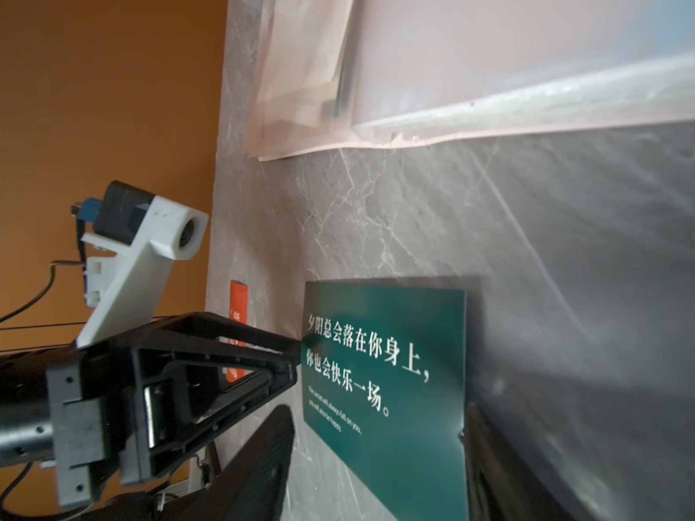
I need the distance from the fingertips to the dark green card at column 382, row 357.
4.5 cm.
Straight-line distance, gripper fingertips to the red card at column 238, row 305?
About 32.4 cm.
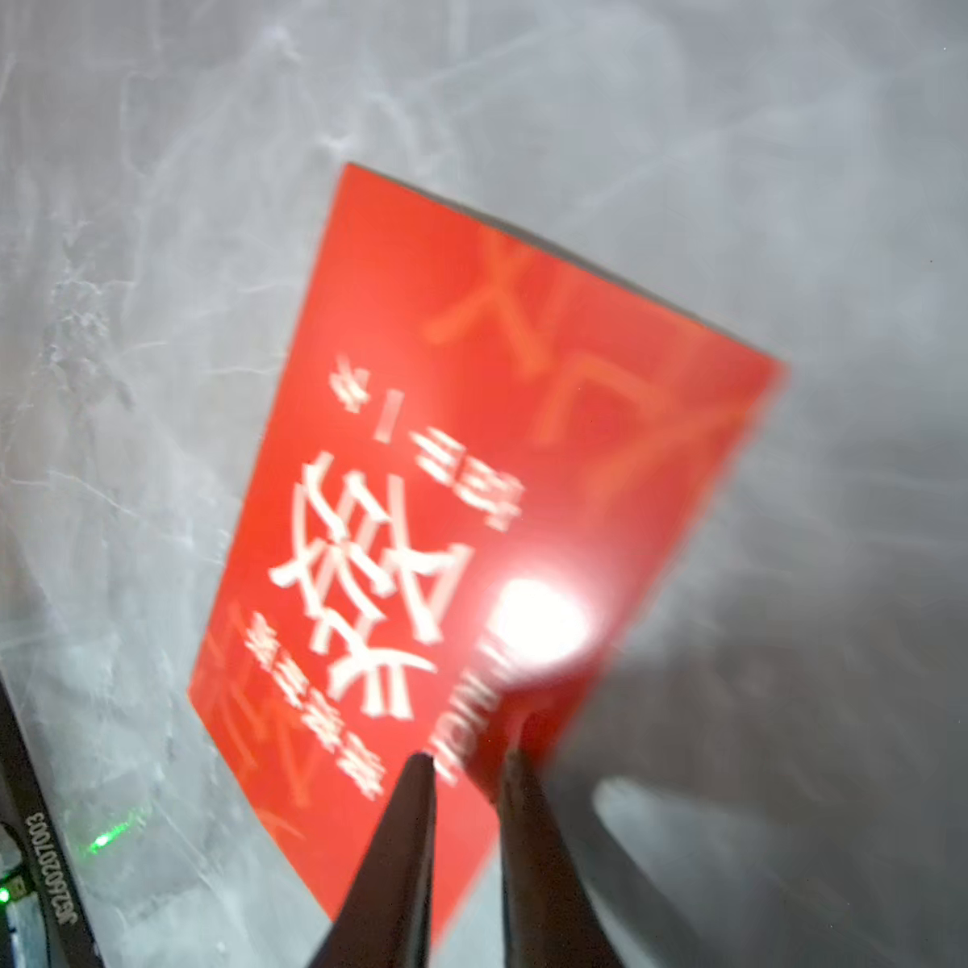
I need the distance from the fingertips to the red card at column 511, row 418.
6.0 cm.
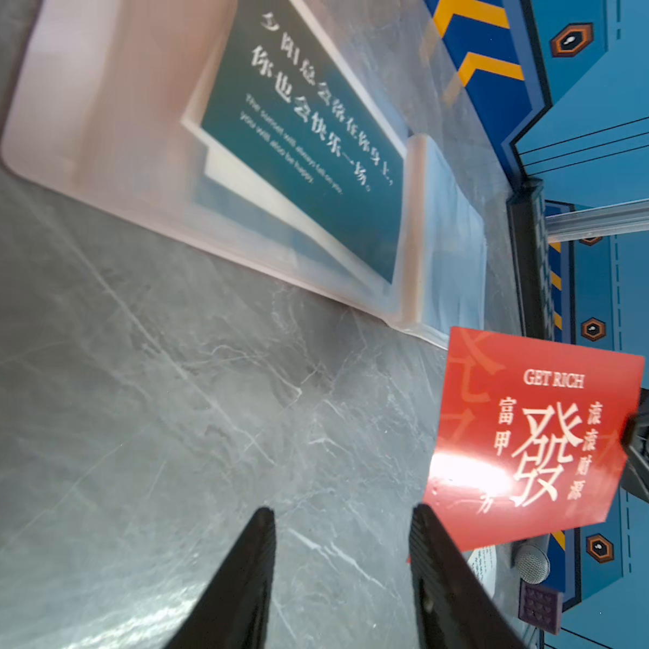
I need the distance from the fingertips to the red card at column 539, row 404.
11.7 cm.
